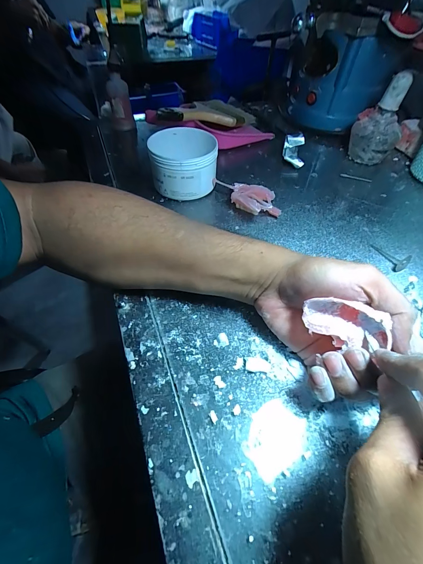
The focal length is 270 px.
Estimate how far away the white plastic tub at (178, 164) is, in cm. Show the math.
Edges: (182, 127), (182, 201)
Real span ≈ 10.5 cm
Span in the image = 201 - 127 = 74 px
Distance from the camera = focal length · real span / span in the image = 270 · 10.5 / 74 = 38.3 cm
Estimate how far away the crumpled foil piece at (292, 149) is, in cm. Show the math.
Edges: (296, 134), (295, 168)
Real span ≈ 5.7 cm
Span in the image = √((296 - 295)² + (168 - 134)²) = 34 px
Distance from the camera = focal length · real span / span in the image = 270 · 5.7 / 34 = 45.3 cm
